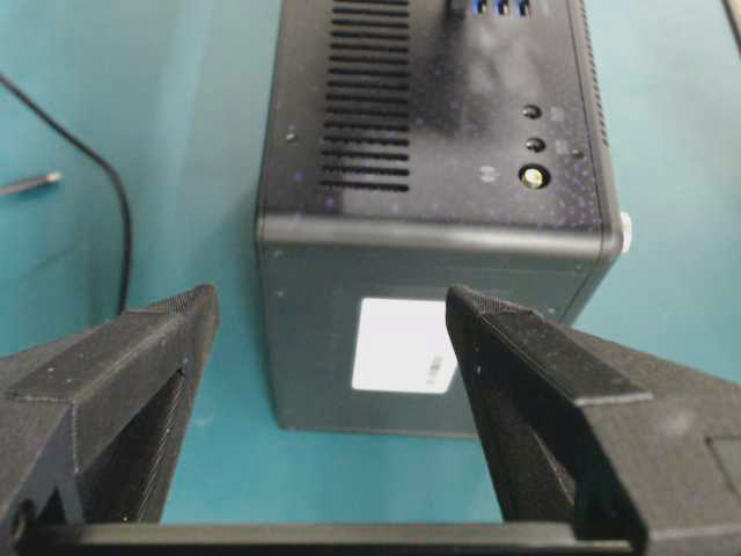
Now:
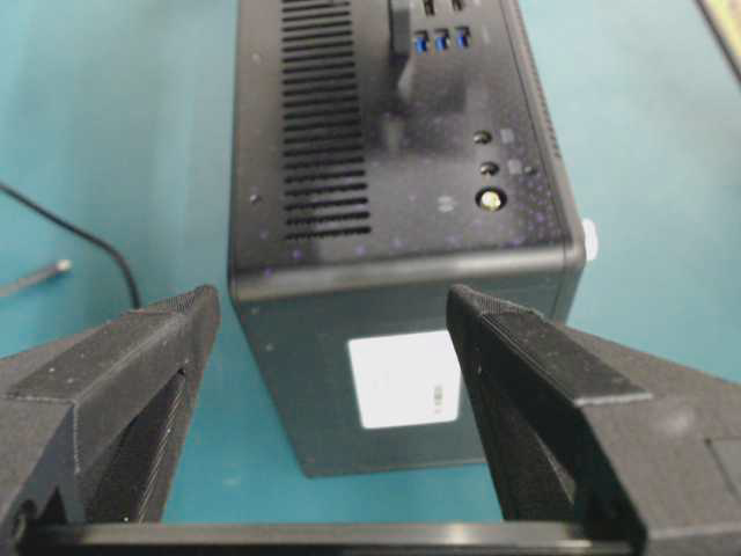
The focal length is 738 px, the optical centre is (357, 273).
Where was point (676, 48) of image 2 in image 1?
[702, 54]
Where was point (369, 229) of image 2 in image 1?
[407, 188]
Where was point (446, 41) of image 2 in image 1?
[503, 7]
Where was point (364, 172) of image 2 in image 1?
[407, 128]
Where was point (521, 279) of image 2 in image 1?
[553, 263]
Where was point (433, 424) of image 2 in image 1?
[424, 394]
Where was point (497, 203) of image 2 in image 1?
[540, 181]
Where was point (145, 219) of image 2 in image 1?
[144, 142]
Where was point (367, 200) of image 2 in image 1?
[408, 158]
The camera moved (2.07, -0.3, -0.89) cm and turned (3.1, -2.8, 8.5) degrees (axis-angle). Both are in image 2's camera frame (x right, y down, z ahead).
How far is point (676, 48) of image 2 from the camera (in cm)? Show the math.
Match in image 1: (702, 54)
Lens distortion: small
Corrected for the turn = (702, 54) rotated by (-3.1, 2.8, -8.5) degrees = (707, 41)
Parallax in x = 707 - 676 = 31 px
Pixels from centre = 707 - 357 = 350 px
Depth = (focal length * move right - pixels from centre * move ahead) / parallax = (738 * 2.07 - 350 * (-0.89)) / 31 = (1527.66 - (-311.5)) / 31 = 1839.16 / 31 = 59.3 cm
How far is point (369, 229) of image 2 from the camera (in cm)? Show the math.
Match in image 1: (407, 188)
Lens distortion: small
Corrected for the turn = (407, 188) rotated by (-3.1, 2.8, -8.5) degrees = (433, 219)
Parallax in x = 433 - 369 = 64 px
Pixels from centre = 433 - 357 = 76 px
Depth = (focal length * move right - pixels from centre * move ahead) / parallax = (738 * 2.07 - 76 * (-0.89)) / 64 = (1527.66 - (-67.64)) / 64 = 1595.3 / 64 = 24.9 cm
